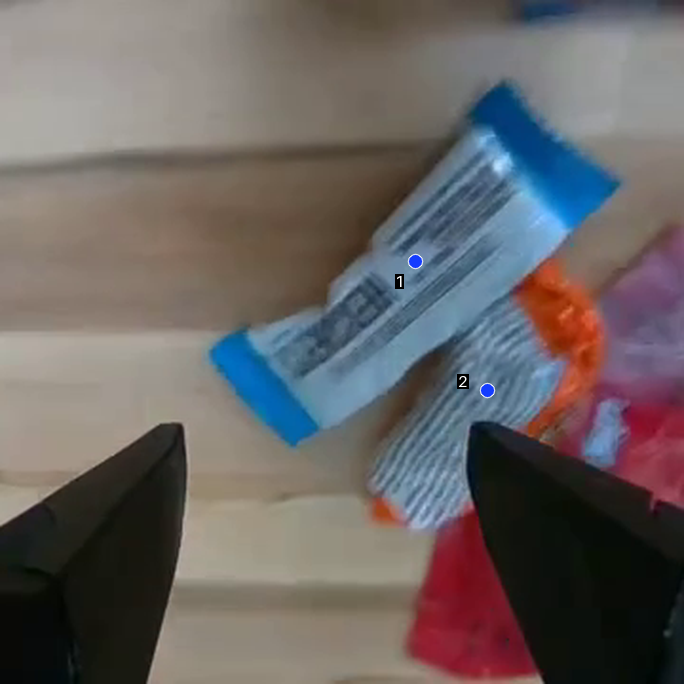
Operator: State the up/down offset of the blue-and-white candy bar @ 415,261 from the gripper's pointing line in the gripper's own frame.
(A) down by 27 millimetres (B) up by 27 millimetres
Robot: B
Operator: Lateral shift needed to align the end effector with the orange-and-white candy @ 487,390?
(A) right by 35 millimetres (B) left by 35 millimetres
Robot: A
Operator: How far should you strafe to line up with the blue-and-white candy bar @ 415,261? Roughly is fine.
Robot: Right by 17 millimetres.
